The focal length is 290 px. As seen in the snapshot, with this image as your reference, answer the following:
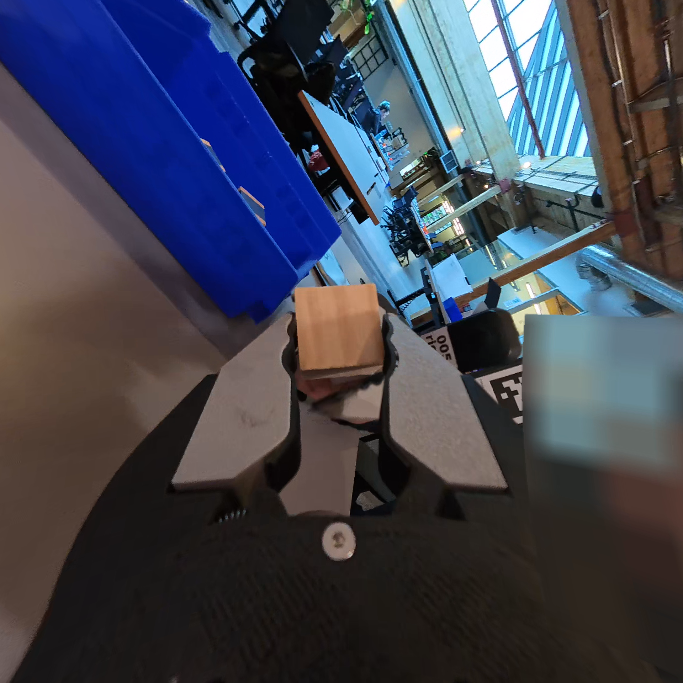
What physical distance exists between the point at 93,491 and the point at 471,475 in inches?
7.83

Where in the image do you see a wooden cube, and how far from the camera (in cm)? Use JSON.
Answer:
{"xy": [338, 329], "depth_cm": 12.7}

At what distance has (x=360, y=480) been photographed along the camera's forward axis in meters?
0.649

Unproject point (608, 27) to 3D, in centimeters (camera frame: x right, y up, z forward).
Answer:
(254.5, 299.3, 273.5)

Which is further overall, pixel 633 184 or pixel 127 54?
pixel 633 184

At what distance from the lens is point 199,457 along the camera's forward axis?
68mm

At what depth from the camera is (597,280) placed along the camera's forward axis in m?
4.388

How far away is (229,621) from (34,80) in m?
0.365

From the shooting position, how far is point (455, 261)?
368.0 centimetres

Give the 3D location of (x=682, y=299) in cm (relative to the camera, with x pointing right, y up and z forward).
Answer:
(353.2, 43.3, 297.1)

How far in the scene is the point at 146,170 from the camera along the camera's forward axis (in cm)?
23.2

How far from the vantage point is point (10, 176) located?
0.190 m

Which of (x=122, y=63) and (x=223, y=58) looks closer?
(x=122, y=63)

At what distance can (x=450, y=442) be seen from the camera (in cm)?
7.2

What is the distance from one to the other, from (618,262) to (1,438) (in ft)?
17.388

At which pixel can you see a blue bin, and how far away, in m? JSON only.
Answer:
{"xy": [148, 148], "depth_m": 0.222}

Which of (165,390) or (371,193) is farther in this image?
(371,193)

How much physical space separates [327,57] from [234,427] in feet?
11.159

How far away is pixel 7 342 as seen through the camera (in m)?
0.155

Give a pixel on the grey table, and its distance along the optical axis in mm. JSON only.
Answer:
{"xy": [74, 369], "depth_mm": 175}
